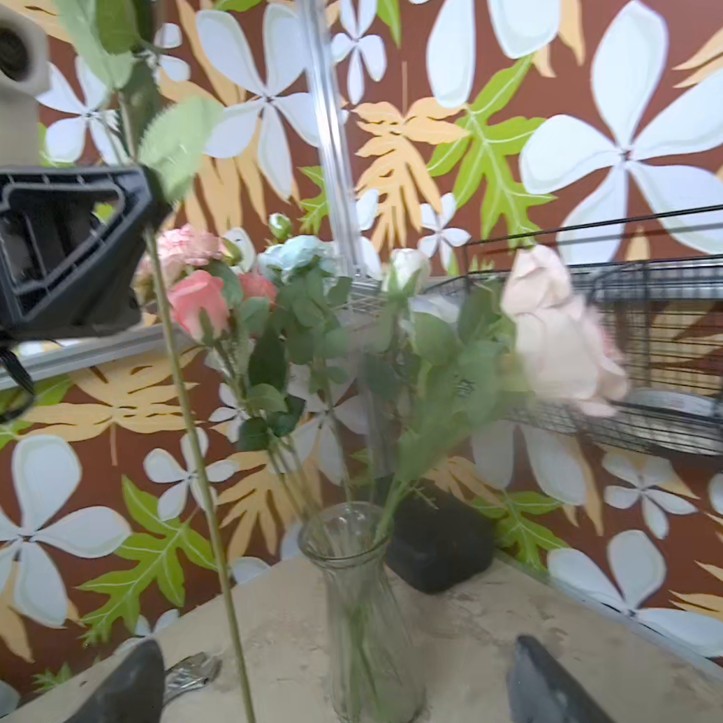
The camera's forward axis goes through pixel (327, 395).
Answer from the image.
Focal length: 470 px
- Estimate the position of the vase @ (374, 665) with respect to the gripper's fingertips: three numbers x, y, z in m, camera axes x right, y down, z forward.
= (0.041, 0.198, 0.369)
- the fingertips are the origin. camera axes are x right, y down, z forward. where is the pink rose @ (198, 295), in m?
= (-0.109, -0.125, 0.285)
